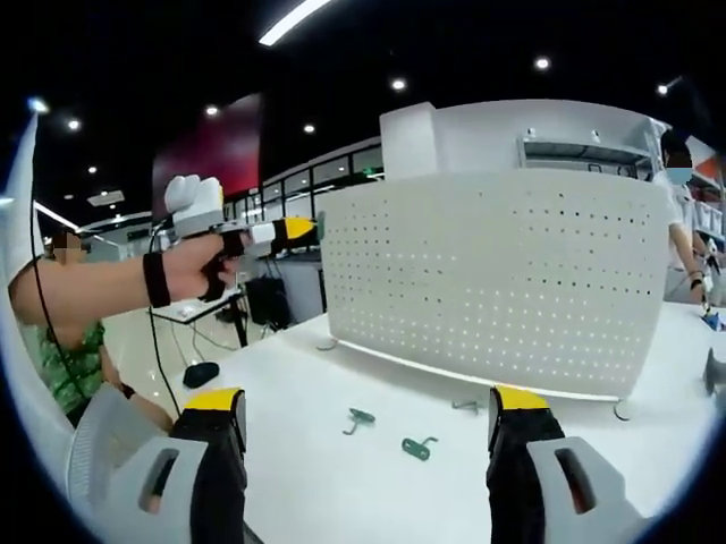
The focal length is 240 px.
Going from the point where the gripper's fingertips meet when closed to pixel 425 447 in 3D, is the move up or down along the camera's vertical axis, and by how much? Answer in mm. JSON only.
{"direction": "down", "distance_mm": 157}

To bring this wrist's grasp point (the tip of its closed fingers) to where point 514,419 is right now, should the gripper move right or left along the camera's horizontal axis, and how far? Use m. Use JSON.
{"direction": "right", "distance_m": 0.047}

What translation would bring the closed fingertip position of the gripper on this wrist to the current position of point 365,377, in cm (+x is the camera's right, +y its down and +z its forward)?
(-1.4, 13.8, 32.1)

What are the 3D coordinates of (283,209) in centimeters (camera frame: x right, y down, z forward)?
(-192.4, -164.1, 509.4)

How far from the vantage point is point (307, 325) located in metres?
0.728

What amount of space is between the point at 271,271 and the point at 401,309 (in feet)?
8.420

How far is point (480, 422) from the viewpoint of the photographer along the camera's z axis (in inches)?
11.44

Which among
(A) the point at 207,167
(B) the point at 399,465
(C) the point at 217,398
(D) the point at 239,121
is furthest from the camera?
(A) the point at 207,167

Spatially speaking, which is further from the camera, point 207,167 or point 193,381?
point 207,167

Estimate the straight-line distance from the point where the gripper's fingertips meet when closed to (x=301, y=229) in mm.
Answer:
233

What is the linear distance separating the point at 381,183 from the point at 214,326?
313.9 centimetres

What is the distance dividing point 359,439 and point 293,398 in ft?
0.518

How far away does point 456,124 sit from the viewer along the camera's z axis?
2.316m

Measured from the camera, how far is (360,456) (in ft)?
0.855

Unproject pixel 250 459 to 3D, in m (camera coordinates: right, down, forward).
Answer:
(-0.165, 0.253, 0.238)

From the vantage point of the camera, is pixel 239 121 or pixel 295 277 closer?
pixel 239 121

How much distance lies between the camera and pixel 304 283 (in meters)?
2.460

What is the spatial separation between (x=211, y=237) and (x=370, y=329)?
0.387 m

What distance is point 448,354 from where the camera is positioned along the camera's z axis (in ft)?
1.374

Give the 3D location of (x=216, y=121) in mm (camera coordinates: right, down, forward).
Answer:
(-506, -533, 551)

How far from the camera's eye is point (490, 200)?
12.43 inches

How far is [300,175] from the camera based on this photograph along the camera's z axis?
4679 mm

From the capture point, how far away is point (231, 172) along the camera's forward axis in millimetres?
585

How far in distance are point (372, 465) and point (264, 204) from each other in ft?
20.302

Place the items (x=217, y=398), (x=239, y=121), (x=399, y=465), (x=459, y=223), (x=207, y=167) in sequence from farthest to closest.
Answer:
(x=207, y=167)
(x=239, y=121)
(x=459, y=223)
(x=399, y=465)
(x=217, y=398)

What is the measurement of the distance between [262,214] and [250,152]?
5580mm

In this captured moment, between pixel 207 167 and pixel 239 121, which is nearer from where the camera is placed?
pixel 239 121
